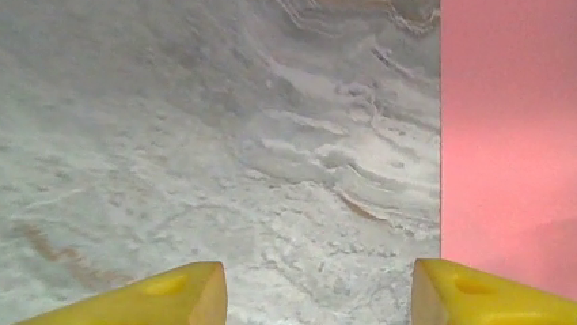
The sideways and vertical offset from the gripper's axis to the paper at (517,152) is 9.3 centimetres to the right and 6.0 centimetres down.
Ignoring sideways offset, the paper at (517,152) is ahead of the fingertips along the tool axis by 14.0 centimetres.
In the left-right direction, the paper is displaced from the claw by 9.3 centimetres to the right.
